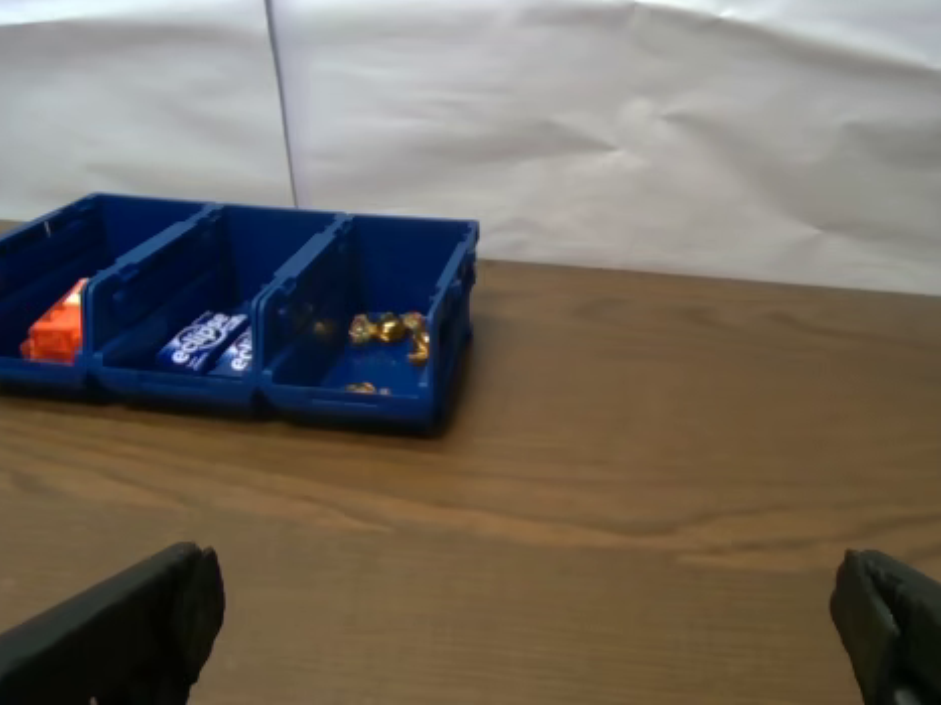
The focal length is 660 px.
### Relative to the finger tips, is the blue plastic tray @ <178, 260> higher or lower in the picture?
Higher.

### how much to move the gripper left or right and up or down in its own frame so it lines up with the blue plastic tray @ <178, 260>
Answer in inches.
Left by 9.5 inches; down by 3.2 inches.

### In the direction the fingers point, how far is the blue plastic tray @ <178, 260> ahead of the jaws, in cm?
33.1 centimetres.

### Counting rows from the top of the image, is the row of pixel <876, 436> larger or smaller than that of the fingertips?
Smaller.

